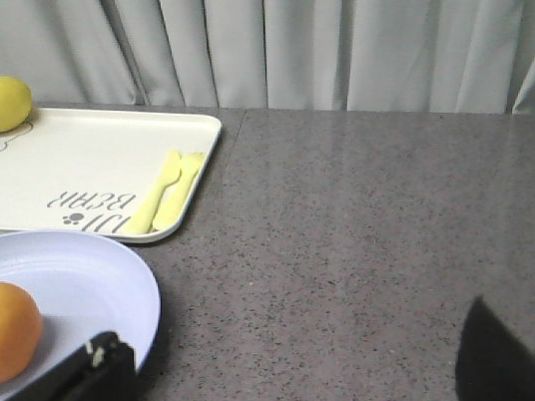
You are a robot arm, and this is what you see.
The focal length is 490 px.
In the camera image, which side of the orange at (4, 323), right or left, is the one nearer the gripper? right
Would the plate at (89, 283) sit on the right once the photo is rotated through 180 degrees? yes
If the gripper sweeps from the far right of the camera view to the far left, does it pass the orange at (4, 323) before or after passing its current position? after
